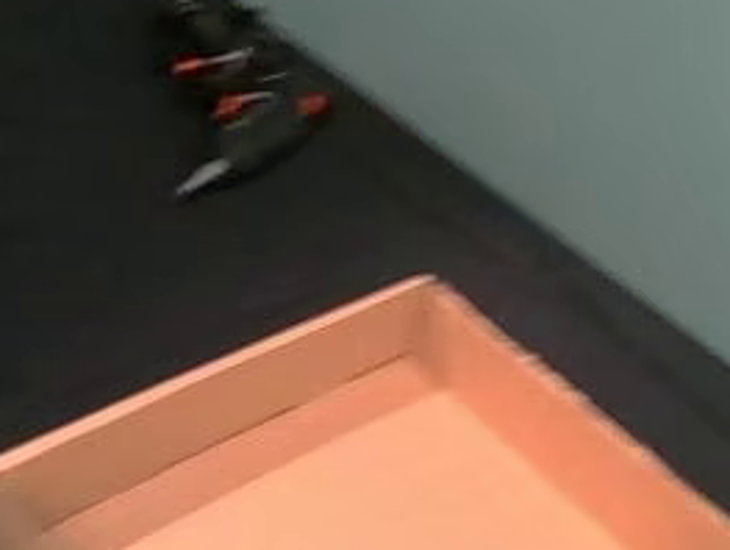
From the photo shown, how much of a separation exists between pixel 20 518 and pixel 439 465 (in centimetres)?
17.0

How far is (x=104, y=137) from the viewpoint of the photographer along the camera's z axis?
55.5 centimetres

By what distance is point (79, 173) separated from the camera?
52.5cm

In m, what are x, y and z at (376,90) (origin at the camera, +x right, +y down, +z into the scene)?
(0.009, -0.169, 1.048)

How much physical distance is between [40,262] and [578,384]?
24.0cm

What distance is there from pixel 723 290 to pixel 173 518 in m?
0.564

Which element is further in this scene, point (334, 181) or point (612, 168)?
point (612, 168)

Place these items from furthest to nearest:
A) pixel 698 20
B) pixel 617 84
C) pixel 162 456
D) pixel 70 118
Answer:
1. pixel 617 84
2. pixel 698 20
3. pixel 70 118
4. pixel 162 456

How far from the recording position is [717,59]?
781 mm

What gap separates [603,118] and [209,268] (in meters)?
0.463

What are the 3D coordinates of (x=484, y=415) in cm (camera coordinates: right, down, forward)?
(4.8, 5.7, 44.5)

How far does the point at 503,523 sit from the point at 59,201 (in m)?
0.252

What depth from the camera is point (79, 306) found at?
453 mm

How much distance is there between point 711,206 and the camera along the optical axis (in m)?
0.813

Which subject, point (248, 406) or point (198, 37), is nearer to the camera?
point (248, 406)

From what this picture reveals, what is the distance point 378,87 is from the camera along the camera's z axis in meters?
1.043

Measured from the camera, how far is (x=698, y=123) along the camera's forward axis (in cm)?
80.4

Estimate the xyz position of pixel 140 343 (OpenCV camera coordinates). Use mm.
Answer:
(-92, 28, 444)

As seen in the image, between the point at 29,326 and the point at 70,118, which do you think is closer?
the point at 29,326

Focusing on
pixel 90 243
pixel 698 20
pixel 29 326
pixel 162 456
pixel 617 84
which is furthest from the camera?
pixel 617 84

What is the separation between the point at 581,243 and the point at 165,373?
548mm

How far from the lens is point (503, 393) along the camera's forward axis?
1.426ft

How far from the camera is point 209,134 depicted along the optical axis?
57.7cm
